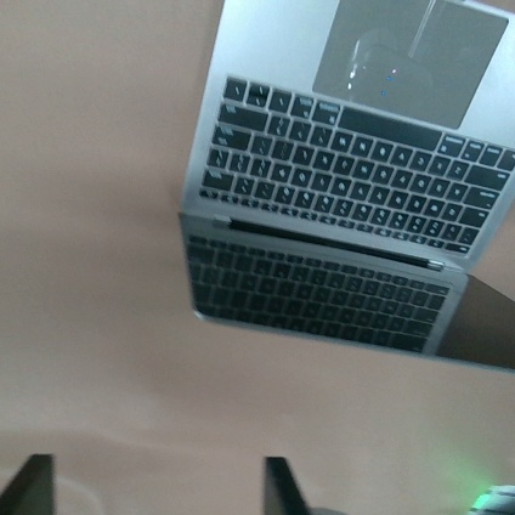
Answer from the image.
Input: gripper to the laptop near (x=372, y=134): go left or go right?
Output: right
Input: The keyboard near (x=290, y=154) within 250 mm of the fingers' ends?
Output: no
Input: Should the gripper go up or down in the onboard camera view so it's aimed squarely at the laptop near (x=372, y=134)?
Output: up
